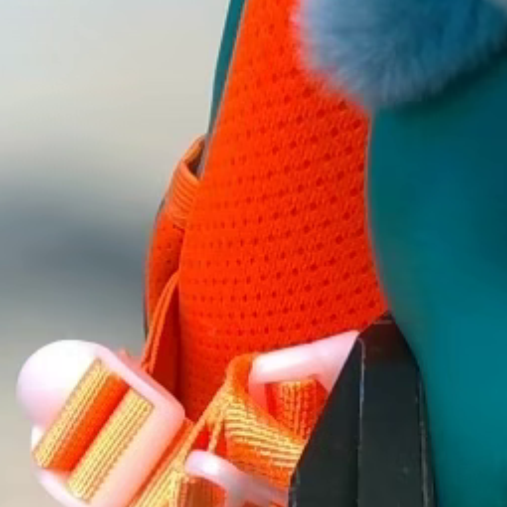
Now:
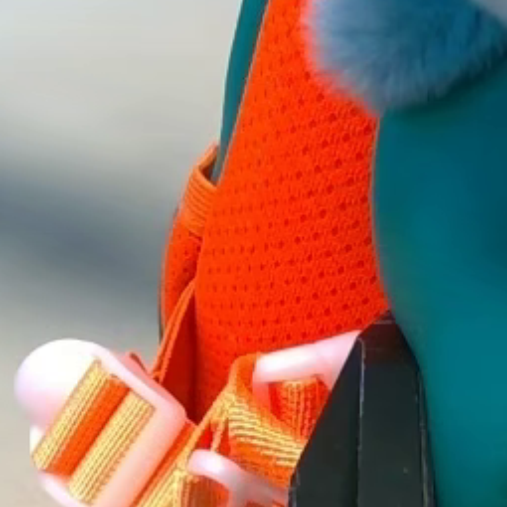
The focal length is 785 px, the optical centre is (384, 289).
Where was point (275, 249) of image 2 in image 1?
[256, 249]
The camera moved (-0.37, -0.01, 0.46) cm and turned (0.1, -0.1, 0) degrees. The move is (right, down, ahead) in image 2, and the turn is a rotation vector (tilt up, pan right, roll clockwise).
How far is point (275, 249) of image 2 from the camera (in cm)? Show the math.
In image 1: (256, 249)
Lens distortion: small
With the camera's turn undone = (256, 249) rotated by (-0.1, 0.1, 0) degrees = (257, 250)
Disparity in x = 257 - 275 = -18 px
Pixels from centre = 257 - 384 = -127 px
Depth = (focal length × move right - pixels from centre × move ahead) / disparity = (785 × (-0.37) - (-127) × 0.46) / (-18) = (-290.45 - (-58.42)) / (-18) = -232.03 / (-18) = 12.9 cm
